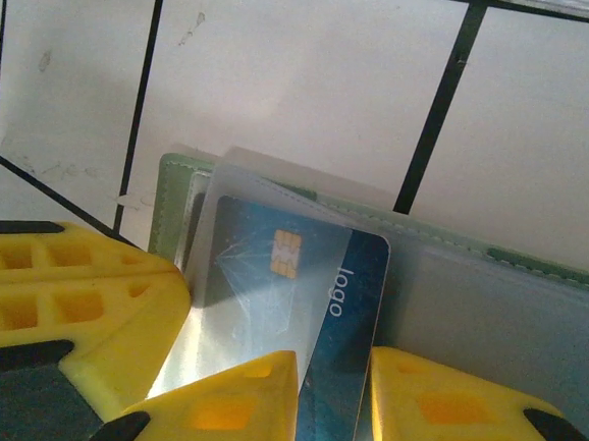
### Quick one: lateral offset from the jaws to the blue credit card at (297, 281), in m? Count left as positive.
0.009

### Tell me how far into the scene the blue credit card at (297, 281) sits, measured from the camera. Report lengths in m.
0.102

